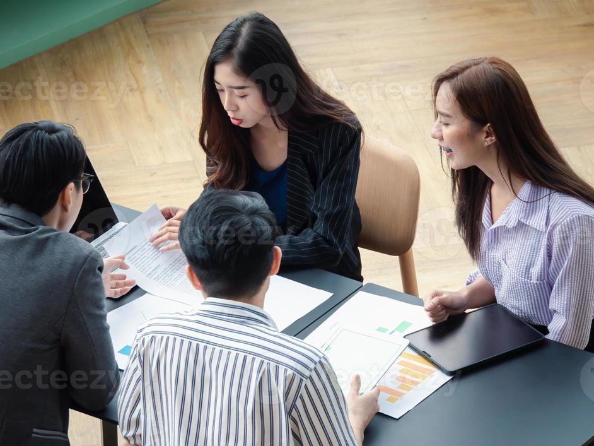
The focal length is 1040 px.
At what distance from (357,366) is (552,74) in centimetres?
287

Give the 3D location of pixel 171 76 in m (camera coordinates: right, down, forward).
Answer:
(-0.57, -0.67, 4.76)

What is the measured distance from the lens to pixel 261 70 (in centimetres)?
263

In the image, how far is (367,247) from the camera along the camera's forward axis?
3.08m

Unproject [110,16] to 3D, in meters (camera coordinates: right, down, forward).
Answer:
(-0.91, -1.01, 5.08)

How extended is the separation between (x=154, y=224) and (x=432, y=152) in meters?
1.87

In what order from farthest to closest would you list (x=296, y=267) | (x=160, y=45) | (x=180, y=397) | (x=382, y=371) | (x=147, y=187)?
1. (x=160, y=45)
2. (x=147, y=187)
3. (x=296, y=267)
4. (x=382, y=371)
5. (x=180, y=397)

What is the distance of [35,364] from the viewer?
2.01 metres

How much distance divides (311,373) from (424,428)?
1.38 feet

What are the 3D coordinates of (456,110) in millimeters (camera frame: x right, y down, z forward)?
(369, -262, 2442)

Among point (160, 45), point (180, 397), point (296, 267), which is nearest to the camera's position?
point (180, 397)

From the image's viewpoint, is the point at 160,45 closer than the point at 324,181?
No

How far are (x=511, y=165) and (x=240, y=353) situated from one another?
3.21 feet

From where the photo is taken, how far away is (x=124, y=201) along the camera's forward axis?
4.04 m

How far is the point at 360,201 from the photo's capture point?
2989 mm

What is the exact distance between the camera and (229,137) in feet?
9.31

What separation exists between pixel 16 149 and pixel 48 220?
163 millimetres

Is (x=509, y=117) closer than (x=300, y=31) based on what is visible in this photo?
Yes

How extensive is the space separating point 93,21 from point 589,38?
236 cm

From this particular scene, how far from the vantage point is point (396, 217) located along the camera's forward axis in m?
2.95

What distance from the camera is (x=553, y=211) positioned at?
2.39 m

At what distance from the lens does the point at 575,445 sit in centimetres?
203

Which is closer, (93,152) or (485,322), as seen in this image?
(485,322)
